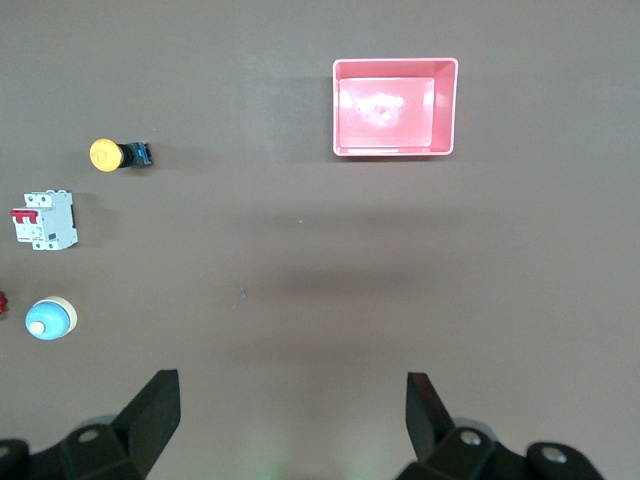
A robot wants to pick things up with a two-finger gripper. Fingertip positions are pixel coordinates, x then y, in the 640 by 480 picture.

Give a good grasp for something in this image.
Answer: [[114, 131], [120, 176]]

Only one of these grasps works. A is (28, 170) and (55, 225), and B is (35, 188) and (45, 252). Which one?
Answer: B

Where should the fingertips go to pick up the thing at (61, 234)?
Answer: [[36, 188], [49, 253]]

